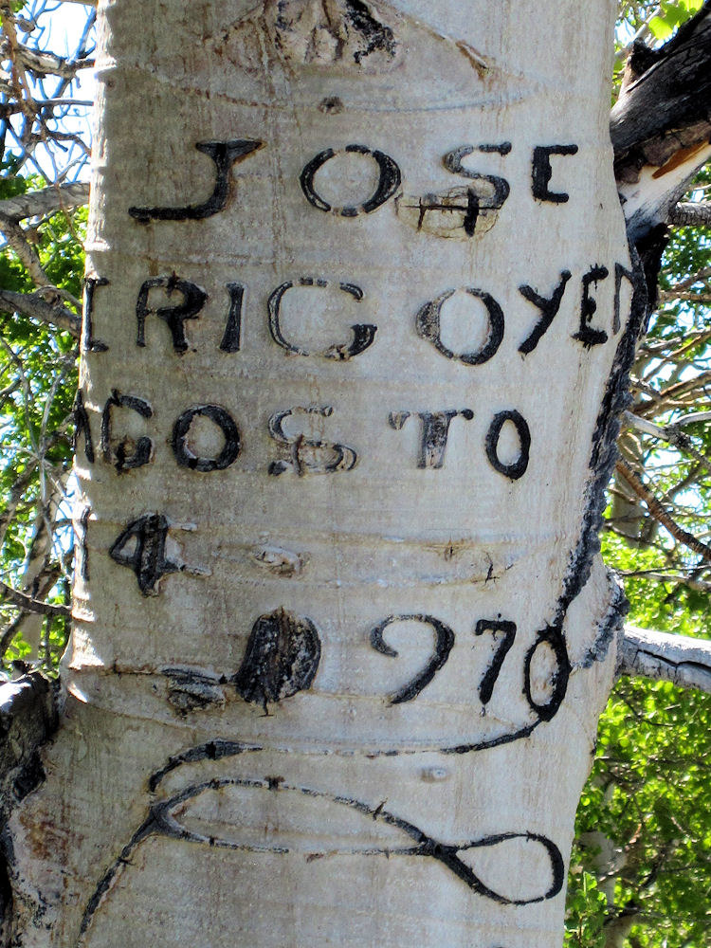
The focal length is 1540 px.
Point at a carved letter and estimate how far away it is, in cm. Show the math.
Pixel: (219, 191)
Opposite edges: (141, 223), (254, 140)
Size in the image = sqrt((254 - 141)^2 + (223 - 140)^2) = 140 px
Real size ≈ 8.0 cm
Distance = focal length * real size / size in the image = 1540 * 8.0 / 140 = 88.0 cm
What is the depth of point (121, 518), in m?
0.93
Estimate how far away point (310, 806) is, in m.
0.89
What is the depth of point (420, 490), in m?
0.90
